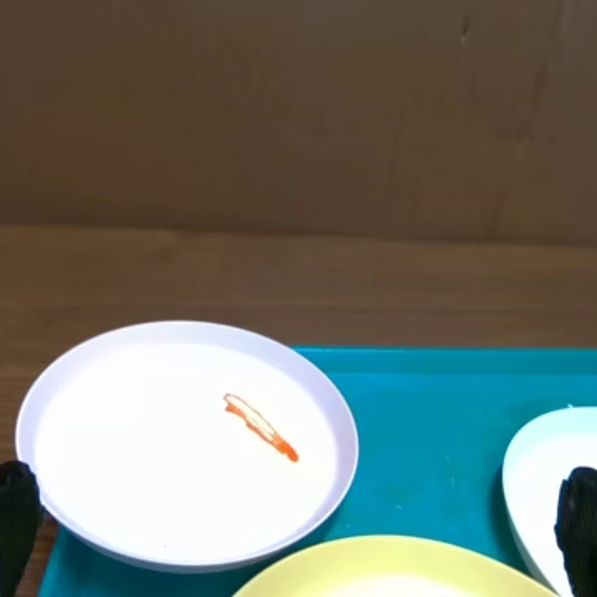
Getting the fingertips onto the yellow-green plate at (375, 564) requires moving 1.4 in to the right, 5.7 in down and 3.8 in forward.
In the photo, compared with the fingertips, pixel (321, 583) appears lower.
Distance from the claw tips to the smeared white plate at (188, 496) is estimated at 8.2 in.
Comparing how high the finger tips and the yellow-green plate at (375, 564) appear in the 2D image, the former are higher.
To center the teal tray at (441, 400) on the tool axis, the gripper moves 3.9 in to the right and 6.2 in down.
